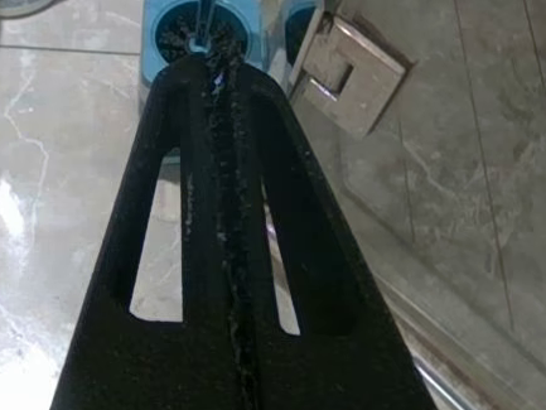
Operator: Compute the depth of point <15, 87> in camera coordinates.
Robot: About 77.2 centimeters
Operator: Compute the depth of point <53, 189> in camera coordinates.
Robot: About 73.7 centimeters
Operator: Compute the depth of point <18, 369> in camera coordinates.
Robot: About 67.1 centimeters
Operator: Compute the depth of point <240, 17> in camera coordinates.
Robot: About 64.6 centimeters
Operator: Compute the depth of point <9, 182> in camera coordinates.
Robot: About 73.4 centimeters
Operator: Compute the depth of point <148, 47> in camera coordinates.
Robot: About 63.2 centimeters
